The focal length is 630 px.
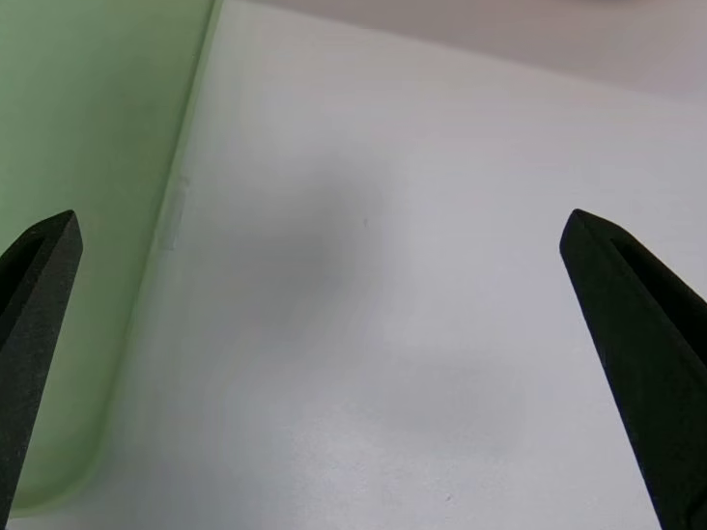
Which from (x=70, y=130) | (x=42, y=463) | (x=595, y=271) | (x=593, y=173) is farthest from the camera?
(x=593, y=173)

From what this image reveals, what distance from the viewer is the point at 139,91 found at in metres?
0.253

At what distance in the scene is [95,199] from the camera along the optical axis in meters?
0.243

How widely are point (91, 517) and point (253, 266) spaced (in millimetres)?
114

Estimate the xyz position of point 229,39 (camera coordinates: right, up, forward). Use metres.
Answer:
(-0.054, 0.098, 0.264)

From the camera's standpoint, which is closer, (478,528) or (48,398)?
(48,398)

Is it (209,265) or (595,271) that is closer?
(595,271)

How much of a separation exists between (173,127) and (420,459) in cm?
16.6

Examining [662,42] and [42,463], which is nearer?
[42,463]

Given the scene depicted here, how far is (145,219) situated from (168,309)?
0.038m

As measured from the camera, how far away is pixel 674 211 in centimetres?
28.5

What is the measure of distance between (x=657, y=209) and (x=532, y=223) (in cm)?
5.5

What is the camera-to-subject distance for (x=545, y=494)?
255 millimetres

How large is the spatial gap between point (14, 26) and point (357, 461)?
23.0 cm

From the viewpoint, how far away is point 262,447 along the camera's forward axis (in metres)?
0.239

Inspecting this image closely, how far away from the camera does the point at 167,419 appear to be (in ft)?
0.770

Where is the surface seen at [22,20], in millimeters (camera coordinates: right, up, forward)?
(-142, 105, 249)

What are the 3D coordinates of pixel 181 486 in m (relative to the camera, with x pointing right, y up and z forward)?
(-0.066, -0.084, 0.232)

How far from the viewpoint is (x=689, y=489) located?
0.087 m

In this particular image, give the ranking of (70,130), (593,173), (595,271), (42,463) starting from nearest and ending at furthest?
1. (595,271)
2. (42,463)
3. (70,130)
4. (593,173)

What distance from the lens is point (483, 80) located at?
0.280 meters

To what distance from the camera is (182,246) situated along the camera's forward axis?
0.247 meters

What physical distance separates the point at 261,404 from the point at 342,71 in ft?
0.471
